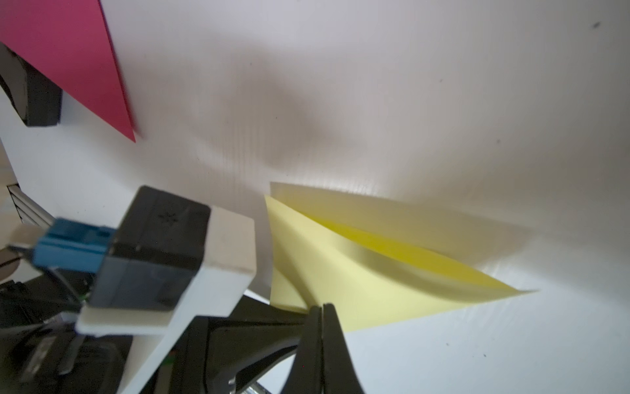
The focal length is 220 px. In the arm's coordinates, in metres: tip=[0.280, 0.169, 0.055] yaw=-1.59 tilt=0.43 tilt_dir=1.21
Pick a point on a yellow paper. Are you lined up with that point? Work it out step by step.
Yellow paper: pixel (386, 281)
Where the gripper would land: (350, 259)
Offset right in the image ≈ 0.022 m
Offset up in the image ≈ -0.008 m
Image right, in the arm's axes = (cos(yaw), sin(yaw)) = (cos(-1.59), sin(-1.59)) = (-0.019, -1.000)
Image up, in the arm's axes = (-sin(yaw), cos(yaw)) = (1.000, -0.019)
Move = offset right × image right + offset up × image up = 0.022 × (-0.019, -1.000) + (-0.008) × (1.000, -0.019) = (-0.008, -0.022) m
New position = tip + move = (0.280, 0.169) + (-0.008, -0.022) = (0.272, 0.147) m
Distance to move = √((-0.008)² + (-0.022)²) = 0.023 m
Lined up (within 0.02 m)? 0.023 ≥ 0.02, so no
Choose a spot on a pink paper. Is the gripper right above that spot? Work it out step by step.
Pink paper: pixel (64, 44)
Where the gripper would land: (350, 259)
Offset right in the image ≈ -0.258 m
Offset up in the image ≈ 0.129 m
Image right, in the arm's axes = (cos(yaw), sin(yaw)) = (cos(-1.59), sin(-1.59)) = (-0.019, -1.000)
Image up, in the arm's axes = (-sin(yaw), cos(yaw)) = (1.000, -0.019)
Move = offset right × image right + offset up × image up = -0.258 × (-0.019, -1.000) + 0.129 × (1.000, -0.019) = (0.134, 0.256) m
New position = tip + move = (0.280, 0.169) + (0.134, 0.256) = (0.414, 0.425) m
Distance to move = √(0.134² + 0.256²) = 0.289 m
Lined up (within 0.02 m)? 0.289 ≥ 0.02, so no
